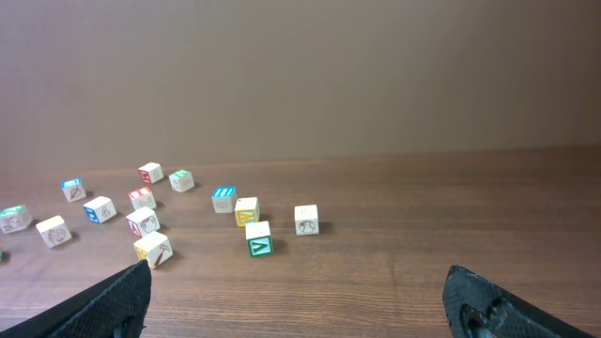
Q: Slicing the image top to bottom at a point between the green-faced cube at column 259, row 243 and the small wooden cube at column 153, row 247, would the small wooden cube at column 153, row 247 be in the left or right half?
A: left
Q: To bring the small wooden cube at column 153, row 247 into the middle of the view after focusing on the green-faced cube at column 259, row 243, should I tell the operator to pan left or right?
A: left
